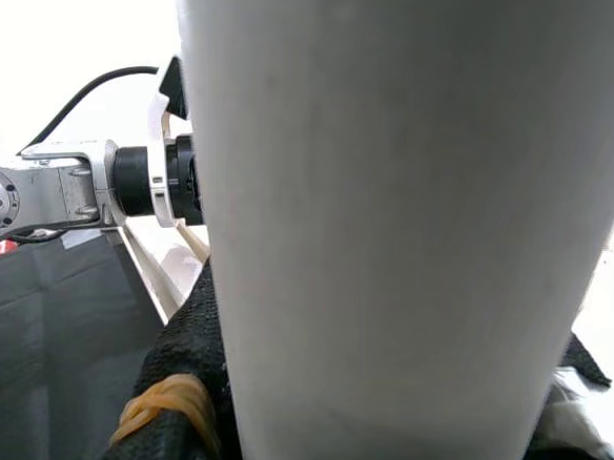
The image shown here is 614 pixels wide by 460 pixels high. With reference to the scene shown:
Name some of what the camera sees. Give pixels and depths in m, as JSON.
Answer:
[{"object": "leg", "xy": [411, 217], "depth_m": 0.044}]

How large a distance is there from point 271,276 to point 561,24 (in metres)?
0.039

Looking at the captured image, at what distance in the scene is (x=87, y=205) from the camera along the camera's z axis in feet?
0.861

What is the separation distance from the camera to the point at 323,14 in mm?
38

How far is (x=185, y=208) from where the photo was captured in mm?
275

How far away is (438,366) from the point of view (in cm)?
5.3

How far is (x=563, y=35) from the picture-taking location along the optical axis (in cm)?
3.8

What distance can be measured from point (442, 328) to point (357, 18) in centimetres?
3.4

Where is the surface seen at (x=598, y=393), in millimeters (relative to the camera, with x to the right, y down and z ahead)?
(43, 24, 64)

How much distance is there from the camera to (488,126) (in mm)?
40

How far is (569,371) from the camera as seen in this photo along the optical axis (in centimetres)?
6.6

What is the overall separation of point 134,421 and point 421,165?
54 millimetres

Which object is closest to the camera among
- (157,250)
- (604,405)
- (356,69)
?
(356,69)

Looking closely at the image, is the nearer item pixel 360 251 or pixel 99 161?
pixel 360 251

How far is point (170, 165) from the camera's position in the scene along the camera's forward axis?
0.265m

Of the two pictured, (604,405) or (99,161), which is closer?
(604,405)

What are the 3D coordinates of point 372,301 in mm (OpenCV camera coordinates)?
(7, 8, 49)

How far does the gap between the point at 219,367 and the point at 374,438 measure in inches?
0.97
